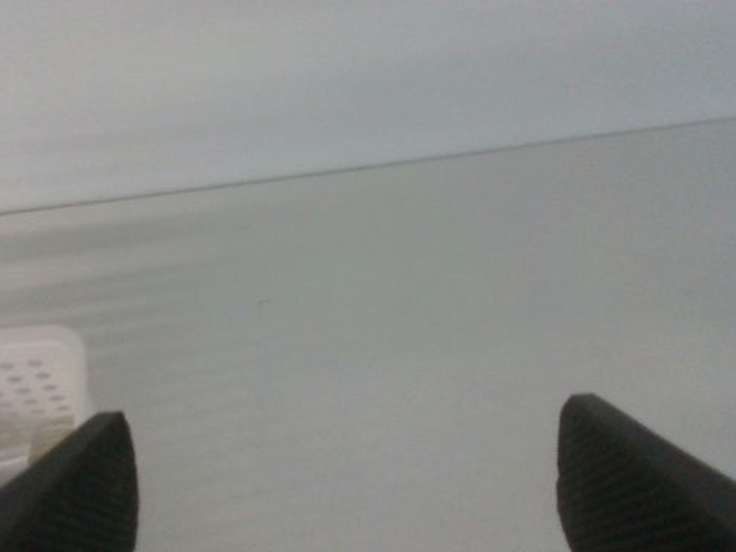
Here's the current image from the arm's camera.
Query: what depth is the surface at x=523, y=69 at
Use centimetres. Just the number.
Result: 58.2
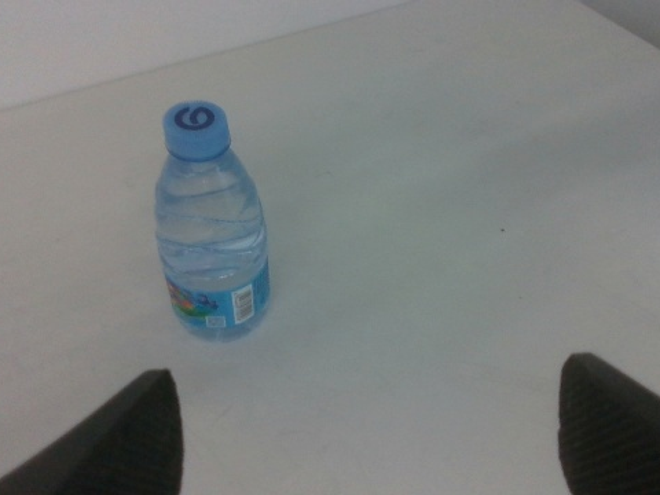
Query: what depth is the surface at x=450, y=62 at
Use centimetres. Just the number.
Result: 70.6
